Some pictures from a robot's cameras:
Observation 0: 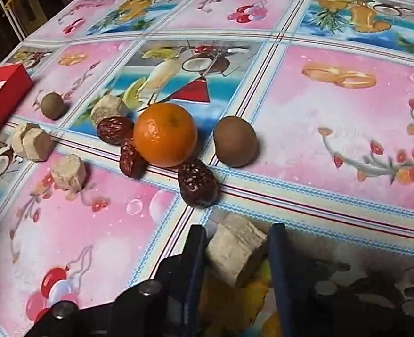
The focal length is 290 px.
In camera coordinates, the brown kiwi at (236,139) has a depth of 5.6 inches.
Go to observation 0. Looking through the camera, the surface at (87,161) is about 7.3 inches away.
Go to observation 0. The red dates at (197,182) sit 5.4 inches from the camera.
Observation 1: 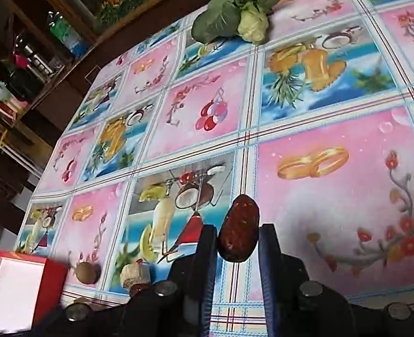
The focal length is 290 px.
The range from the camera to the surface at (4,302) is 13.3 inches.
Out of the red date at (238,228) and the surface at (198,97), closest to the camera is the red date at (238,228).
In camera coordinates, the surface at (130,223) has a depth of 11.0 inches.
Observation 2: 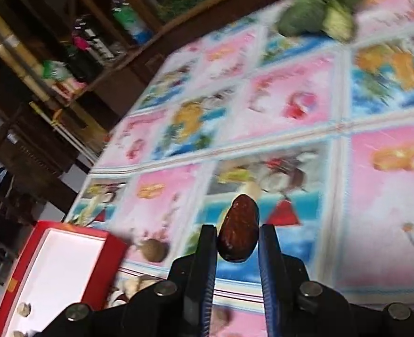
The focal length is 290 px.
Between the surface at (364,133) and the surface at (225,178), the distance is 5.5 inches.
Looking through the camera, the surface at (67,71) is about 69.3 inches away.
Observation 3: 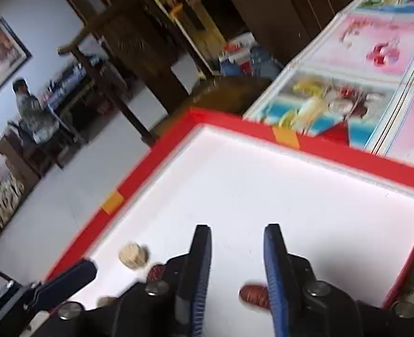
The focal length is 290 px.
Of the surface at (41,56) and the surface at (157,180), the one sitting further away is the surface at (41,56).
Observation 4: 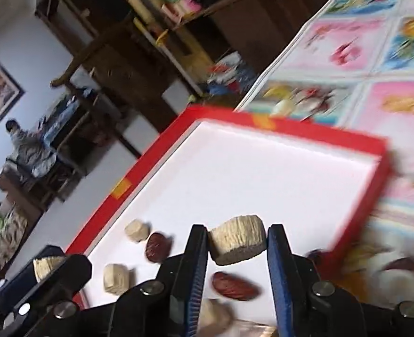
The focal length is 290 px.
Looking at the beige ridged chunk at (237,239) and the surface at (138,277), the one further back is the surface at (138,277).
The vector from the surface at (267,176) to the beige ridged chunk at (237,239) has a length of 5.3 inches.
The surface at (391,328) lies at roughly 2.3 inches from the camera.
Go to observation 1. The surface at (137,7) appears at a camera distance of 46.7 inches.
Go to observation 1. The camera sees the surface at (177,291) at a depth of 3.1 inches.
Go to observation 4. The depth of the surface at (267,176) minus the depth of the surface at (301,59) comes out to -4.1 inches.
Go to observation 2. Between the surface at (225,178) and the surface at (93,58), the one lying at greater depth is the surface at (93,58).
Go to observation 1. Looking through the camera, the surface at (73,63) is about 53.7 inches away.
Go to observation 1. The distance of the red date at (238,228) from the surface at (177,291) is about 1.9 inches.
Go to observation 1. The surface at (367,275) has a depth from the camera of 5.3 inches.
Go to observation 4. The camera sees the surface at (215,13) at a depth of 58.8 inches.
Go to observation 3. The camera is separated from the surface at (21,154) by 143.0 inches.
